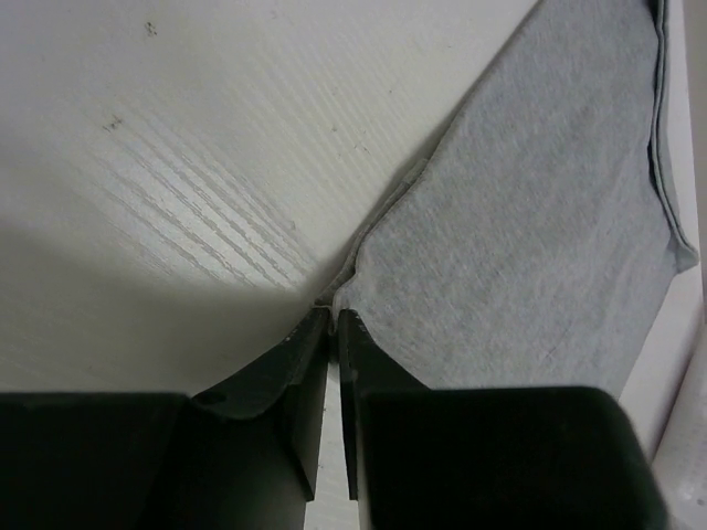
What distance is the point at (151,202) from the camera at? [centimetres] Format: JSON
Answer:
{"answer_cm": 11.0}
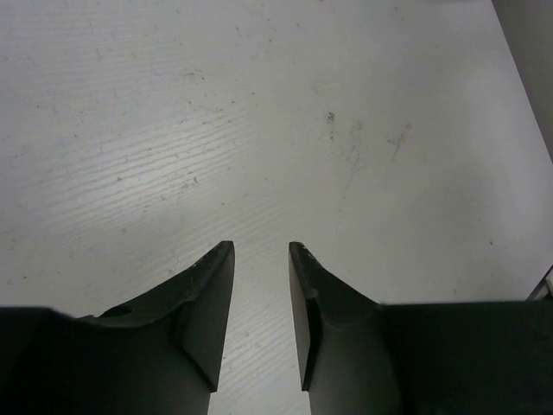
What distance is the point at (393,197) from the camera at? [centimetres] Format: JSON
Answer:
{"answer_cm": 29.9}
